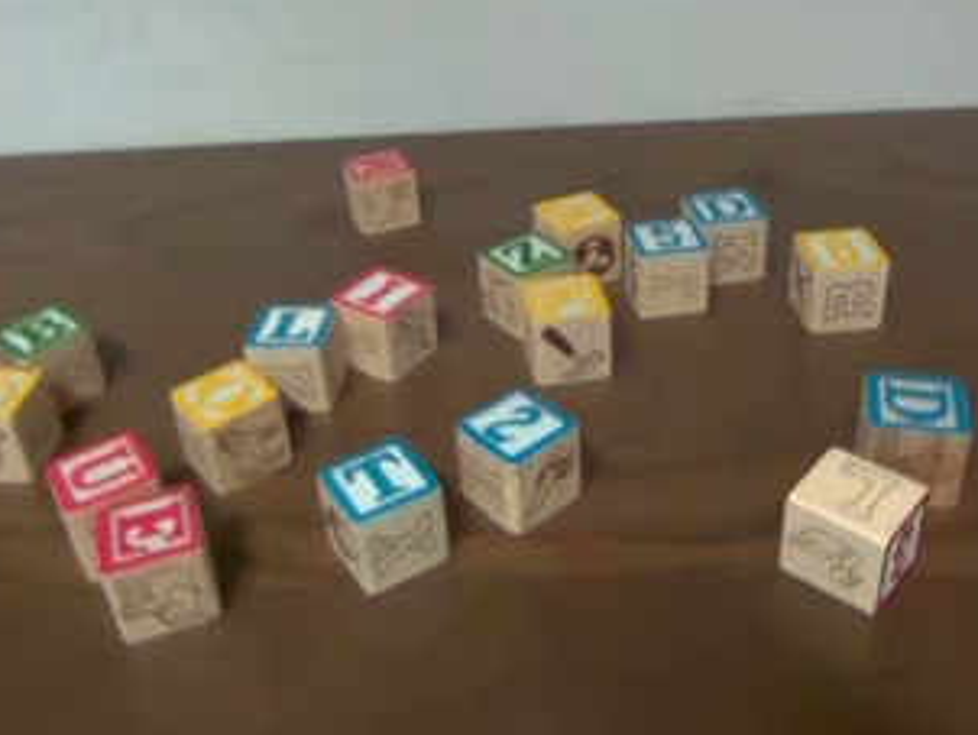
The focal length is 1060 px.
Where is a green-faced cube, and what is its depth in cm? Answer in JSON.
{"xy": [46, 344], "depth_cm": 40.4}
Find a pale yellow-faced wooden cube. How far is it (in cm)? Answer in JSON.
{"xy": [225, 403], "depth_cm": 36.1}
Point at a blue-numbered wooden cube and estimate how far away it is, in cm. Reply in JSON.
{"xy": [918, 403], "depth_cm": 33.5}
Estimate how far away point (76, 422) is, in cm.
41.1
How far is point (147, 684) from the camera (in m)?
0.300
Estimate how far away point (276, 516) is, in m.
0.356
